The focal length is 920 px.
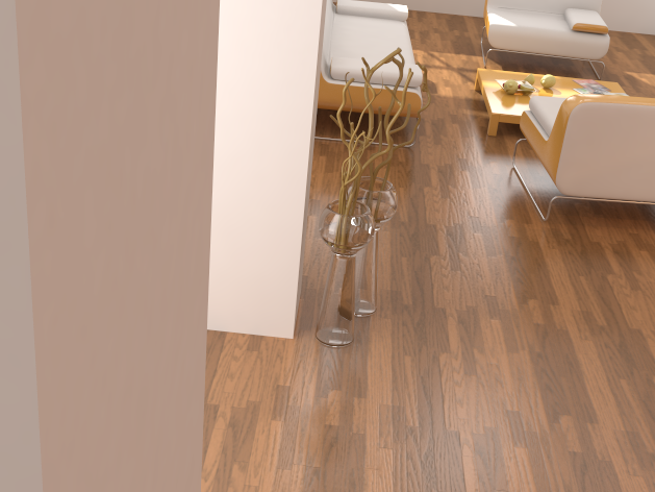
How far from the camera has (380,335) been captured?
3.56 metres

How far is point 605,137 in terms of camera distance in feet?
14.4

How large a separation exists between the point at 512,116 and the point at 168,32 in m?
5.24

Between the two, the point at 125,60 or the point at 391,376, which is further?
the point at 391,376

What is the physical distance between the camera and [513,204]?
4808mm

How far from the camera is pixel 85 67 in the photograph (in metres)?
0.45

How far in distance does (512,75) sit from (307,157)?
3.69 metres

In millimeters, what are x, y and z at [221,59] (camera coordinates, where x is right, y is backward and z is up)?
(-348, -3015, 610)

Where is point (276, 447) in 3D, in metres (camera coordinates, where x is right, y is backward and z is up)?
(-0.16, -2.92, -0.63)

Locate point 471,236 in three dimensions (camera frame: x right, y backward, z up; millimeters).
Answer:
(688, -4424, 48)

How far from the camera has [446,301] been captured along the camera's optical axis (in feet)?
12.6

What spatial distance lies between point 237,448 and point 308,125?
108 centimetres

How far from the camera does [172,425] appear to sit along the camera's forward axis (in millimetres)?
833

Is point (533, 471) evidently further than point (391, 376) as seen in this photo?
No

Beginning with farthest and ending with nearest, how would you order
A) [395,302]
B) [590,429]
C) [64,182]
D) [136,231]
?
[395,302] → [590,429] → [136,231] → [64,182]

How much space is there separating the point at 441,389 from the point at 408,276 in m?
0.82

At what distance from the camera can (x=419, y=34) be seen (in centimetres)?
793

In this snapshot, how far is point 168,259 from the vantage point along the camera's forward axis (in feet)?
2.37

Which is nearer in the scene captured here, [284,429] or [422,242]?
[284,429]

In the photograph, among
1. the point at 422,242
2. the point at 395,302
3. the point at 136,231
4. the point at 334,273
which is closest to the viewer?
the point at 136,231

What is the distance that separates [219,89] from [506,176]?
250 cm

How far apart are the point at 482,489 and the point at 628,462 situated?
21.1 inches

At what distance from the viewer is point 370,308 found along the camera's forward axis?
3.67 meters
